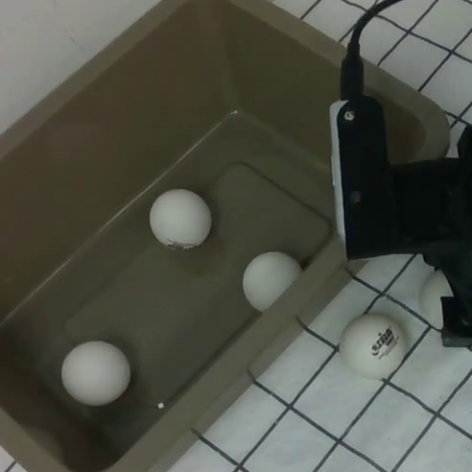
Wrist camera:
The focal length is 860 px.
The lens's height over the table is 48.9 centimeters.
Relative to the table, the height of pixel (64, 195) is 4.4 centimeters.
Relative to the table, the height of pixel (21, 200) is 6.4 centimeters.
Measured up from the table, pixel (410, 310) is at 0.0 centimeters.
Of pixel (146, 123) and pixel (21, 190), pixel (21, 190) is higher.
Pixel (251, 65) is 4.8 centimeters above the table.
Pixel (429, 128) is 8.9 centimeters above the table.
